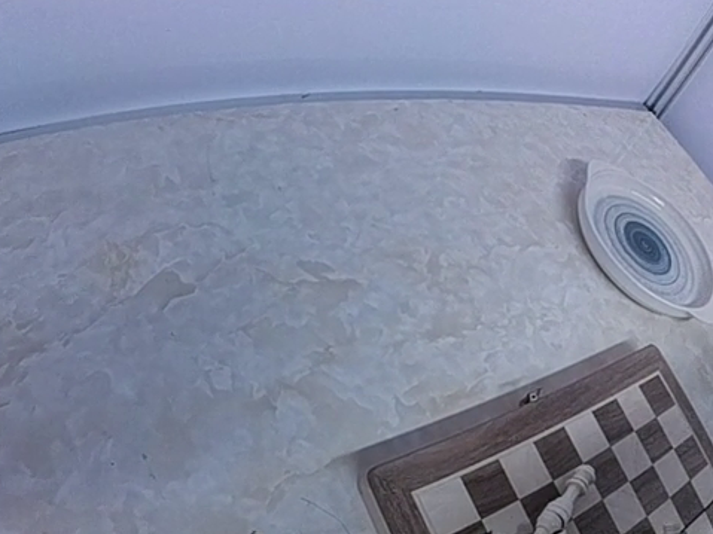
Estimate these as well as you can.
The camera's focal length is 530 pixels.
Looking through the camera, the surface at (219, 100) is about 20 in away.
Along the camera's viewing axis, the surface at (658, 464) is 13 in out.
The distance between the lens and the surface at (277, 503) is 11 in.
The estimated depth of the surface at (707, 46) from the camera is 27 in.
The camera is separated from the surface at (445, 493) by 11 in.
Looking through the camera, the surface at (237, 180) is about 17 in away.
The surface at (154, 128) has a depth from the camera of 18 in.
